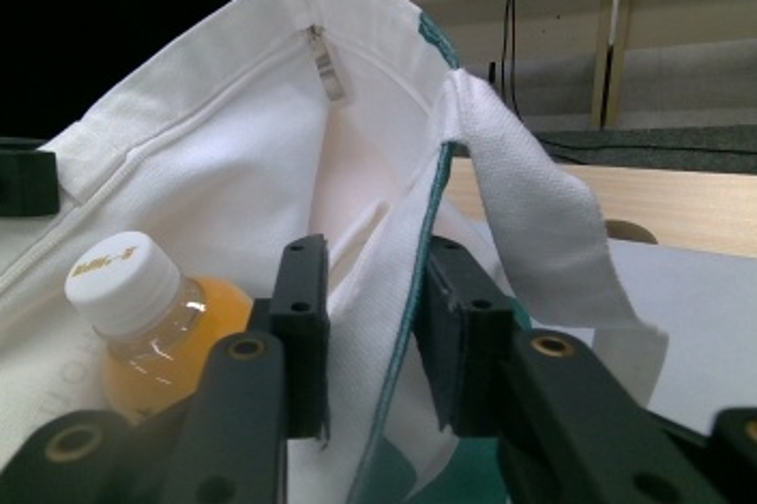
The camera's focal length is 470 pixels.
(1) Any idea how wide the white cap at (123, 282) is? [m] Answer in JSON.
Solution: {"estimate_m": 0.029}
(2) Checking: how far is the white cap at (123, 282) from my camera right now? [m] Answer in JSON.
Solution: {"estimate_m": 0.136}
